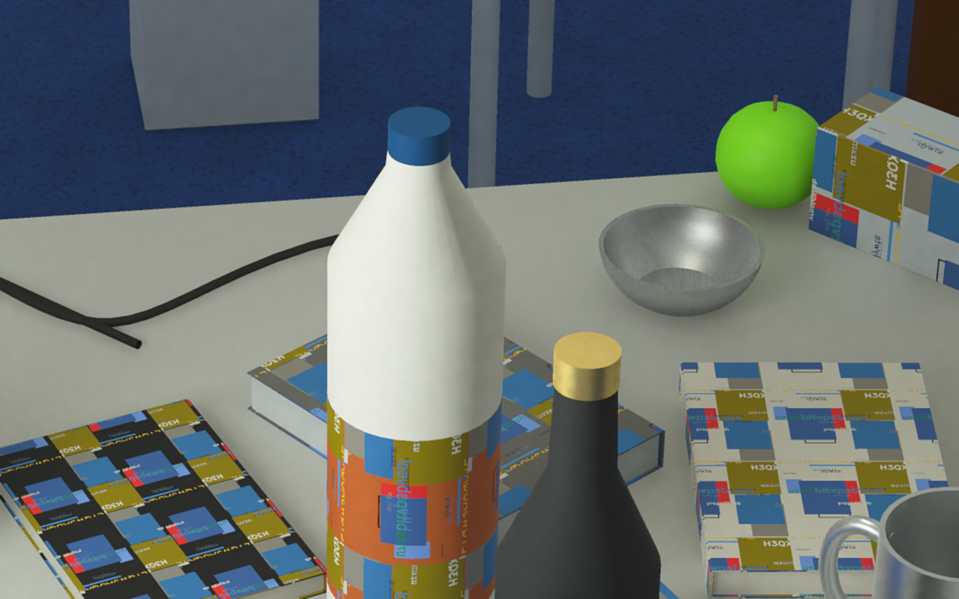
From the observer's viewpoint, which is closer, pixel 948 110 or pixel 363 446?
pixel 363 446

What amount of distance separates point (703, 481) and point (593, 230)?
0.299 meters

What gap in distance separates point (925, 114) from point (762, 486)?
0.345 meters

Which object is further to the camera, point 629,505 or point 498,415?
point 498,415

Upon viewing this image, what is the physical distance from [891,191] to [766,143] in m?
0.086

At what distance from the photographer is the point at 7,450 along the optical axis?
2151mm

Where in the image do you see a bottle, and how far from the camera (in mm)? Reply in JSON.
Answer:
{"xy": [414, 381], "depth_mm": 1899}

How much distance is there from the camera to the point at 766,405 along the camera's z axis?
2.197m

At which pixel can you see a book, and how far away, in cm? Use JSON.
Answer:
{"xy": [800, 466], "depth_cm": 214.6}

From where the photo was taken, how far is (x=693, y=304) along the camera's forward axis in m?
2.277

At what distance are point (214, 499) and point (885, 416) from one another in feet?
1.256

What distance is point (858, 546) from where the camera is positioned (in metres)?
2.084

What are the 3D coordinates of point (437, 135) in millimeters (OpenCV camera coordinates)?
(-20, -78, 1861)

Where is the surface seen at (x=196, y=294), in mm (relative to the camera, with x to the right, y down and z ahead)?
(-168, -3, 2309)

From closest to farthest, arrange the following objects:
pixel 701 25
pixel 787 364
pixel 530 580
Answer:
pixel 530 580, pixel 787 364, pixel 701 25

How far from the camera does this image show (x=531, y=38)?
4.354 metres

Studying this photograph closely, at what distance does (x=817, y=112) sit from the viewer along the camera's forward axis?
4.375 metres

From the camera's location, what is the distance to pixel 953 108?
433.3 cm

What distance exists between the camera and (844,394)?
7.244ft
